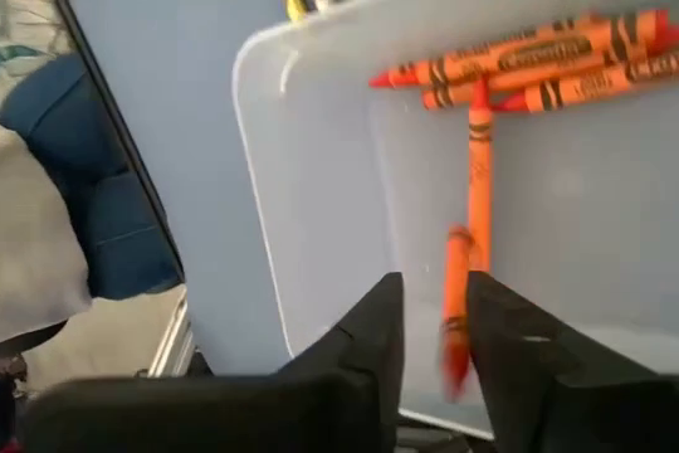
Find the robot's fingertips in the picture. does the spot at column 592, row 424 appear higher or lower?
The spot at column 592, row 424 is lower in the picture.

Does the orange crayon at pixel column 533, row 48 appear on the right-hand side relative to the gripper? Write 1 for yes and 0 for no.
1

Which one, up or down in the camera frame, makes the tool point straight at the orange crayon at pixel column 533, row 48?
Going by the hand-eye camera, the hand must shift toward the orange crayon at pixel column 533, row 48 up.

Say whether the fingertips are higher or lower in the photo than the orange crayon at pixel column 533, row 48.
The fingertips are lower in the photo.

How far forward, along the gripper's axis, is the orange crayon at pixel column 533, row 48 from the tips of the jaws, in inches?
Projected onto the approach axis, the distance from the fingertips to the orange crayon at pixel column 533, row 48 comes to 2.0 inches.

